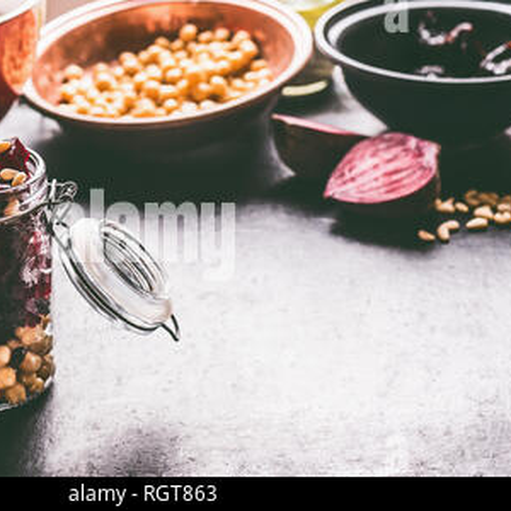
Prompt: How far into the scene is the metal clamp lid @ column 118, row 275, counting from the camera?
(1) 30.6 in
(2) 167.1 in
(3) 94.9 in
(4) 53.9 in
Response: 1

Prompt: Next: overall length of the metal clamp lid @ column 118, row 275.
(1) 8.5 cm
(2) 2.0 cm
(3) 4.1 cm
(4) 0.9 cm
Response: 1

